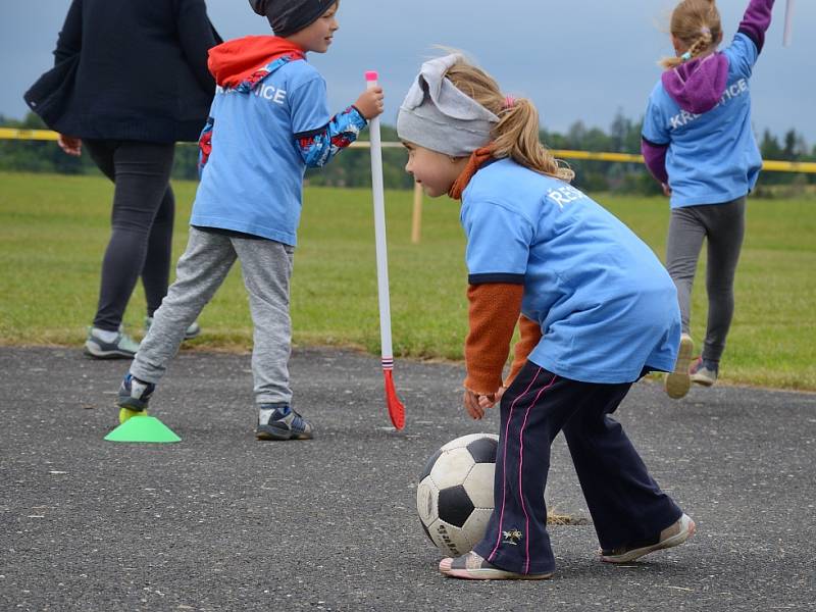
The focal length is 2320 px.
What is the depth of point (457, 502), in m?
6.357
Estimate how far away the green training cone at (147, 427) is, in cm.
907.6
